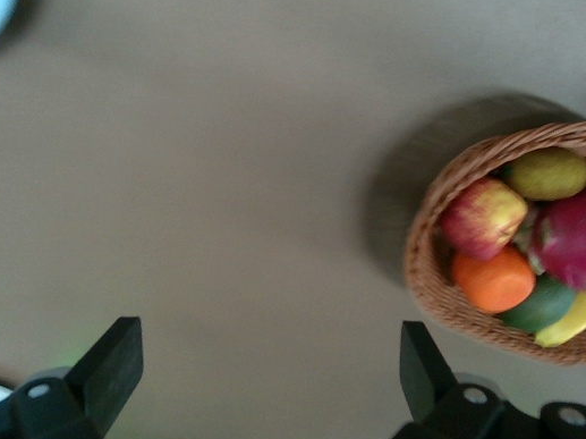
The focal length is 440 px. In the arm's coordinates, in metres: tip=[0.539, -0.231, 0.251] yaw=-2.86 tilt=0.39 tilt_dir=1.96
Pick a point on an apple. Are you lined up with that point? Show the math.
Apple: pixel (483, 217)
Spot straight below the gripper: (274, 117)
Offset right in the picture: about 0.170 m
Offset up in the picture: about -0.065 m
Picture right, in the arm's axes = (cos(yaw), sin(yaw)) = (cos(-2.86), sin(-2.86)) = (-0.961, -0.278)
Picture up, in the arm's axes = (-sin(yaw), cos(yaw)) = (0.278, -0.961)
Move = offset right * picture right + offset up * picture up = 0.170 * (-0.961, -0.278) + (-0.065) * (0.278, -0.961) = (-0.181, 0.015) m
New position = tip + move = (0.539, -0.231) + (-0.181, 0.015) = (0.358, -0.216) m
Distance to move = sqrt((-0.181)^2 + 0.015^2) = 0.182 m
Lined up (within 0.02 m)? 0.182 >= 0.02, so no
